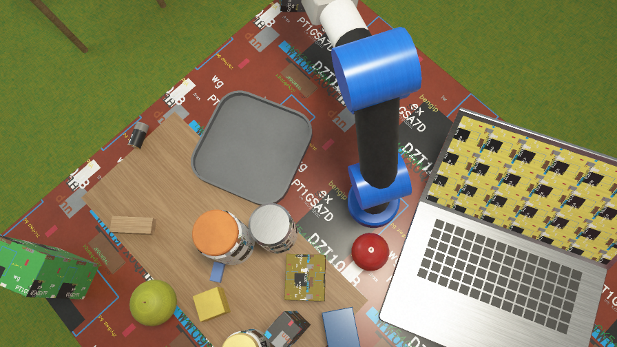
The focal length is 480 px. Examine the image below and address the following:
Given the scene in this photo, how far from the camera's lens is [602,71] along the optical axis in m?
1.857

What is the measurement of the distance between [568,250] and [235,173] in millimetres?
621

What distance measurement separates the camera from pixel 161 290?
83.5 cm

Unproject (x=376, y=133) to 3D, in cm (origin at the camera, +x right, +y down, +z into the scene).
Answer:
(8.3, -4.9, 59.1)

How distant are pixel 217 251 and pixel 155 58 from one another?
1.470m

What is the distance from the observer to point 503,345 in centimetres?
82.0

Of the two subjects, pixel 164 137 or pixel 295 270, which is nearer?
pixel 295 270

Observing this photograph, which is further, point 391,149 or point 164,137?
point 164,137

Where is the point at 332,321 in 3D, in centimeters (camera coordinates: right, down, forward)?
(4.2, 25.3, 82.6)

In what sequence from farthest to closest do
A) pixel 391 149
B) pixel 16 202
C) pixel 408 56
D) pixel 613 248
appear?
pixel 16 202, pixel 613 248, pixel 391 149, pixel 408 56

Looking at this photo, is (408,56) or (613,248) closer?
(408,56)

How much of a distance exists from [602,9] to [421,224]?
5.266ft

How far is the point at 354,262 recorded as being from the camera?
0.855 metres

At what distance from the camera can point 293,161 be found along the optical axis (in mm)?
943

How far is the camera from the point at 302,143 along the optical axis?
37.48 inches

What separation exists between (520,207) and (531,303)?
168 millimetres

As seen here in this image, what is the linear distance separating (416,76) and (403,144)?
1.451 feet

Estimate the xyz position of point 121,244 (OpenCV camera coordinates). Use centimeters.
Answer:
(-35.9, 13.7, 92.6)

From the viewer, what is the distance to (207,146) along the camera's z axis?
0.964 meters

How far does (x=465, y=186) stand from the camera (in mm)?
839

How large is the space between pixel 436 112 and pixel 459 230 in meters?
0.238

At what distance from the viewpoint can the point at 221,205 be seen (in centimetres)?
93.2

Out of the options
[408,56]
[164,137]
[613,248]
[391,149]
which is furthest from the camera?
[164,137]
